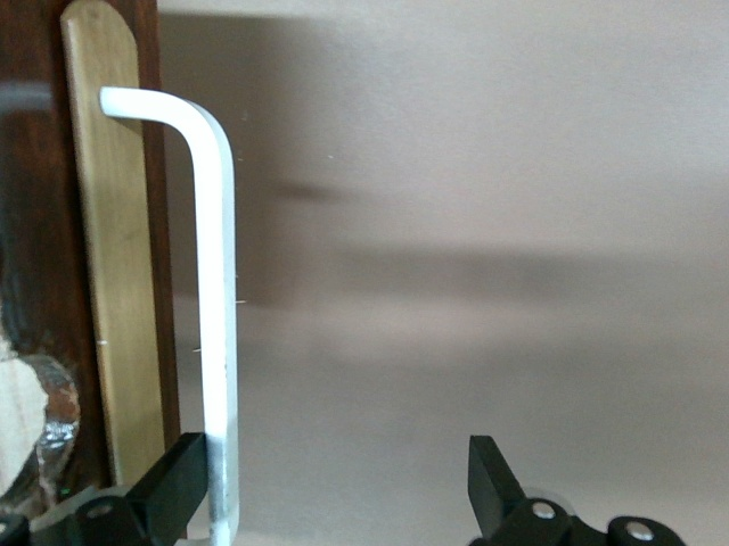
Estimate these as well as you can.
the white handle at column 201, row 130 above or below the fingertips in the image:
above
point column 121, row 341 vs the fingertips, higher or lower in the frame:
higher
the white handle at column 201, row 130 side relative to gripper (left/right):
left
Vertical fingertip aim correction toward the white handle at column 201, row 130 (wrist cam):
up
